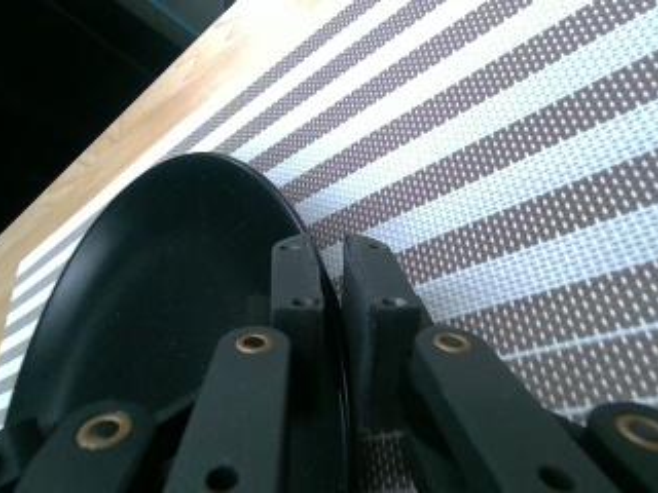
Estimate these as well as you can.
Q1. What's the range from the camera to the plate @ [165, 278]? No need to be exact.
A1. 190 mm

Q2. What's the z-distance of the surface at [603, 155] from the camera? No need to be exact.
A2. 106 mm

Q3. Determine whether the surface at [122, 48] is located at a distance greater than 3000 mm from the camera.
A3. nope

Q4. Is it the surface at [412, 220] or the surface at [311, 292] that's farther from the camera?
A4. the surface at [412, 220]

